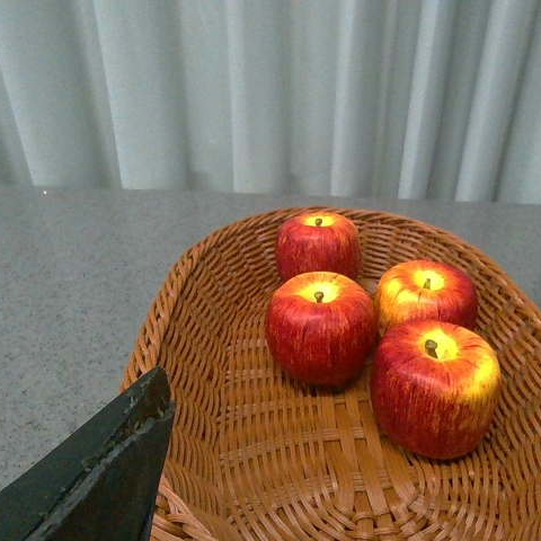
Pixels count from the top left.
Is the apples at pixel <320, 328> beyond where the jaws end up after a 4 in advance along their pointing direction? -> yes
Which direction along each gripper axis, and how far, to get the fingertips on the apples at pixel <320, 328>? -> left: 0.1 in / down: 3.4 in / forward: 5.3 in
